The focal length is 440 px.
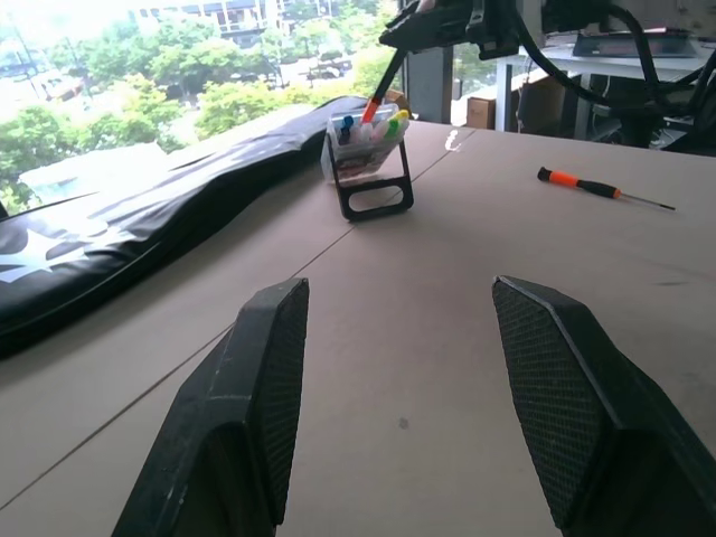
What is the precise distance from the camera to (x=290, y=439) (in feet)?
0.25

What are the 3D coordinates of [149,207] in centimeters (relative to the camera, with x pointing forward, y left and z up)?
(41.1, 19.6, 5.8)

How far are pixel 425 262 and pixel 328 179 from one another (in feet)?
0.63

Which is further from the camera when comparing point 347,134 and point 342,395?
point 347,134

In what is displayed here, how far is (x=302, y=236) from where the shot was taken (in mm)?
431

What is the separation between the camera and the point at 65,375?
11.81 inches

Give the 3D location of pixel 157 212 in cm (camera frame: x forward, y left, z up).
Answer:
(39.8, 18.3, 5.3)

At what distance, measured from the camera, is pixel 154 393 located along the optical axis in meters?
0.28

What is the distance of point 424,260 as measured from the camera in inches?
15.04

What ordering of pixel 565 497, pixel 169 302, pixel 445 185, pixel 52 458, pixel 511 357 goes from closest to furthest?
pixel 565 497
pixel 511 357
pixel 52 458
pixel 169 302
pixel 445 185

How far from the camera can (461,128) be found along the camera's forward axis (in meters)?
0.66

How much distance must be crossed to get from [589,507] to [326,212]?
0.42m

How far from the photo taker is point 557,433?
0.07 m

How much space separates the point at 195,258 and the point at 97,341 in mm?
114

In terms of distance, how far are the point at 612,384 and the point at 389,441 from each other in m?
0.20

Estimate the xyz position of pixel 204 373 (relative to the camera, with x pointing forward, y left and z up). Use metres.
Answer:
(0.068, 0.024, -0.016)

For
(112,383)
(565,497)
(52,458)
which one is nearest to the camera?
(565,497)

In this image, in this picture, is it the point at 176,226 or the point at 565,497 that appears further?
the point at 176,226

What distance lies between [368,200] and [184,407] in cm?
42.4

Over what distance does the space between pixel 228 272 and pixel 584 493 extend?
0.36m

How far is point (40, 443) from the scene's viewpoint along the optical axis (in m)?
0.25

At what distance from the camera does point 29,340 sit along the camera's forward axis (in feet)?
1.06

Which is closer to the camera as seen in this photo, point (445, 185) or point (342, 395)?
point (342, 395)
